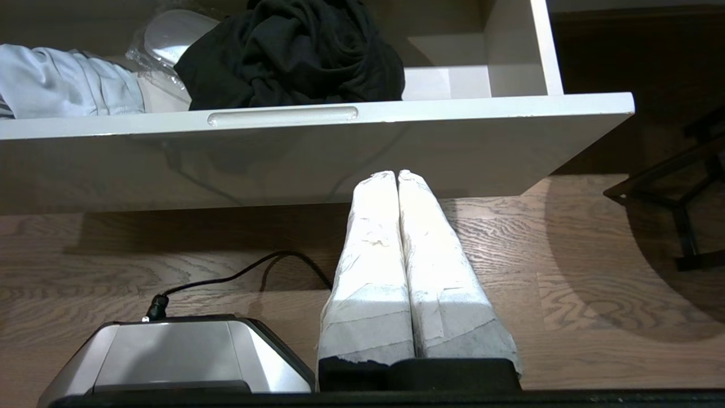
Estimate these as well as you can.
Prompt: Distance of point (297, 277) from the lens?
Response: Approx. 84.8cm

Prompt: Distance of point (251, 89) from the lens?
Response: Approx. 42.2cm

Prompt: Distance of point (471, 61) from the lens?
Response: Approx. 52.7cm

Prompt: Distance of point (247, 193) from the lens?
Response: Approx. 46.8cm

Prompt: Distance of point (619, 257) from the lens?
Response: Approx. 82.7cm

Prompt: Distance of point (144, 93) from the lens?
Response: Approx. 52.4cm

